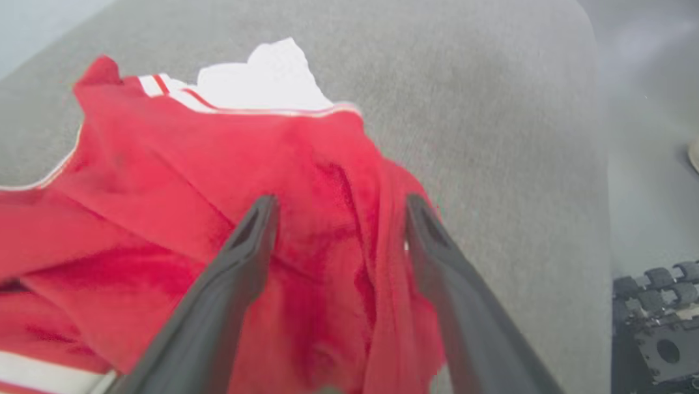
depth gap point (50, 61) vs point (586, 291): 84 mm
depth reading for point (507, 161): 215 mm
sensor-to-point (304, 86) distance: 232 mm
distance from point (50, 61) to point (470, 4): 397 mm
point (470, 4) depth: 319 mm
